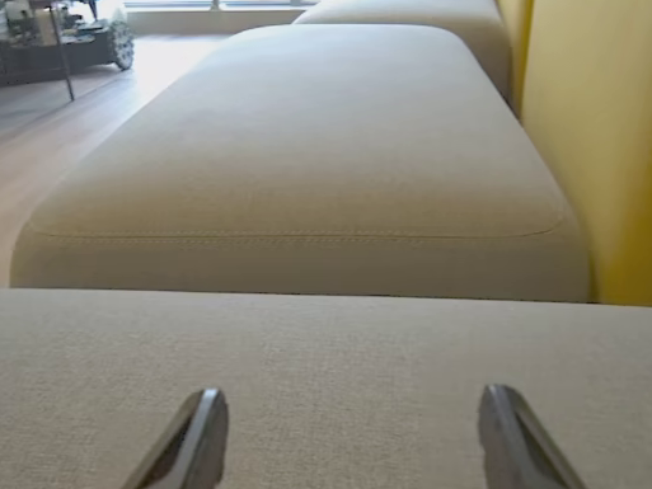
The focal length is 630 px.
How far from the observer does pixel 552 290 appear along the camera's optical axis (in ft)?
1.78

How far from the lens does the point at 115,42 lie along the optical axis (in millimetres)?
2567

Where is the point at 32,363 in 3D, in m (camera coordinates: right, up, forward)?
(-0.155, -0.063, 0.330)

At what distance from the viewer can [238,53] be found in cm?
115.1

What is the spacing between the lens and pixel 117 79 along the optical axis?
8.082 feet

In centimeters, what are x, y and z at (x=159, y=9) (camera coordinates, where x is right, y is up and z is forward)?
(-84.2, 119.1, 329.8)

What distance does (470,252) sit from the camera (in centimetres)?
55.1

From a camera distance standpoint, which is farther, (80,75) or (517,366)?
(80,75)

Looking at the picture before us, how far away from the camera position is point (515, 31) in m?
1.38

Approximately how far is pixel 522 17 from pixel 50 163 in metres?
1.22

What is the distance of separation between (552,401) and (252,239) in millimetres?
341

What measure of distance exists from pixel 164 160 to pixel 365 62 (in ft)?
1.54

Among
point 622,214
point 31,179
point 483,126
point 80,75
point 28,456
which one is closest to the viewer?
point 28,456

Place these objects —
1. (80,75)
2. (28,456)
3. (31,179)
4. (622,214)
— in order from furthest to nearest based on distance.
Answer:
1. (80,75)
2. (31,179)
3. (622,214)
4. (28,456)

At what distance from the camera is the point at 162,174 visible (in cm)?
63.8

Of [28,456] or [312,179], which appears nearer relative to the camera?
[28,456]

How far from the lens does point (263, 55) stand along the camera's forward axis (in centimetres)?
111.2

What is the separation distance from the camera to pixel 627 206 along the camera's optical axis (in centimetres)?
50.1

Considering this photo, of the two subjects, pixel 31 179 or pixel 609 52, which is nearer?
pixel 609 52

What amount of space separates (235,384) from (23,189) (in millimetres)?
1421

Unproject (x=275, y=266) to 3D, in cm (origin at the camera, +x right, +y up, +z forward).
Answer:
(-4.5, -2.0, 56.6)

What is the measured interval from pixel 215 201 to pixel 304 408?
0.34m

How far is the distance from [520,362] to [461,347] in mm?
31
